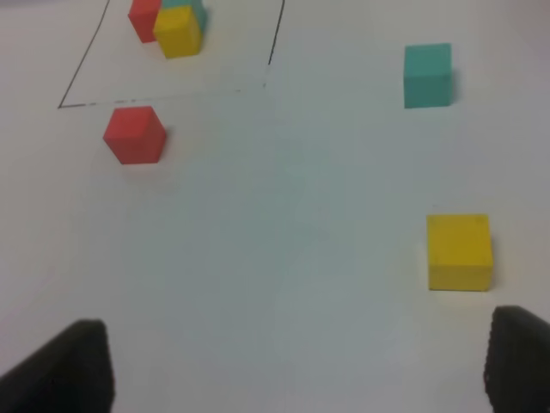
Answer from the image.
Prompt: If the gripper moved sideways into the teal cube at (428, 62), which side of the gripper, left or right, would trail behind the contact, as the camera sees it?
A. right
B. left
Response: B

Prompt: Suppose you trimmed away the right half of the picture. Would most of the yellow cube at (459, 238) remain?
A. yes
B. no
Response: B

Prompt: In top-left-origin pixel coordinates, would checking whether the y of the red block at (134, 137) is below the y of the teal cube at (428, 62) numerically return true?
A. no
B. yes
Response: A

Prompt: Sorting the red block at (134, 137) and the teal cube at (428, 62) by pixel x in ascending order, which comes first, the teal cube at (428, 62) or the red block at (134, 137)?
A. the teal cube
B. the red block
Response: B

Prompt: If the picture were mirrored horizontally, on which side of the red block at (134, 137) would the yellow cube at (459, 238) show up, left or right?
A. left
B. right
Response: A

